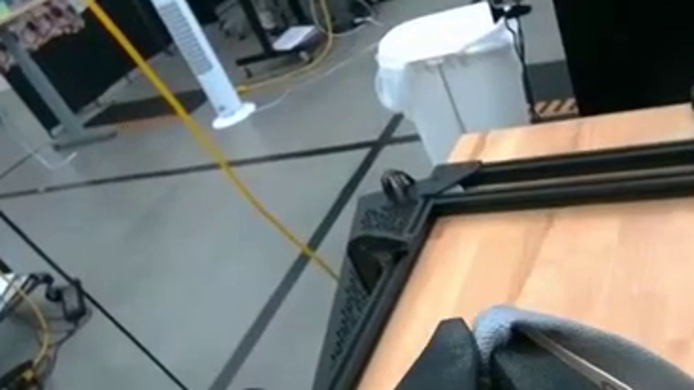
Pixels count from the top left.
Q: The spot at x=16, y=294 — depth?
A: I'd say 2753 mm.
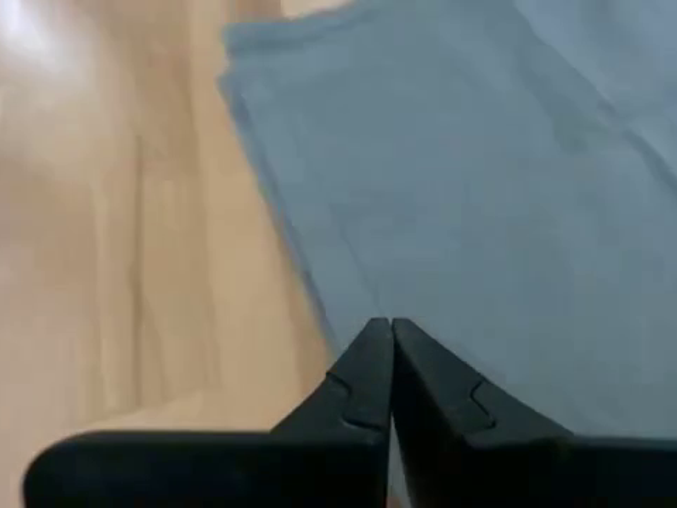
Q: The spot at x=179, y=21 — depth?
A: I'd say 222 mm.
